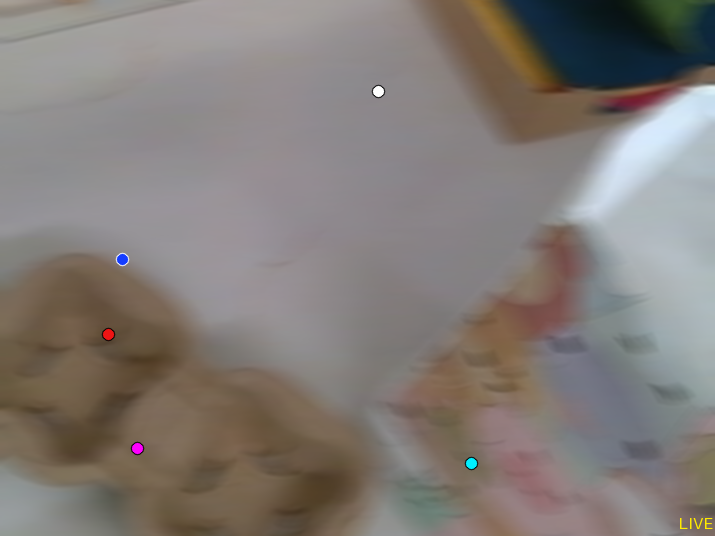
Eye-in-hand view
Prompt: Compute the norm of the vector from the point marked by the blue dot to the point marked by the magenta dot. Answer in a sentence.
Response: Measured in 3D, the distance from the point marked by the blue dot to the point marked by the magenta dot is 13.9cm.

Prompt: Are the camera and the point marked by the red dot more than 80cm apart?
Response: No.

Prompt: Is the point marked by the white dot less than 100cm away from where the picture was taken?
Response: Yes.

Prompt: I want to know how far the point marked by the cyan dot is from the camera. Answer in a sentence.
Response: In camera coordinates, the point marked by the cyan dot has a depth of 33.4cm.

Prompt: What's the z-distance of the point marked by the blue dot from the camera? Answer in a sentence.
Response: The range from the camera to the point marked by the blue dot is 45.9cm.

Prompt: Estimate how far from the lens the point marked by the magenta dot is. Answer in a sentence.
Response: The camera's distance to the point marked by the magenta dot comes out to 36.2cm.

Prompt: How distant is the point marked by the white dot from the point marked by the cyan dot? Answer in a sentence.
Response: The Euclidean distance from the point marked by the cyan dot to the point marked by the white dot measures 32.7cm.

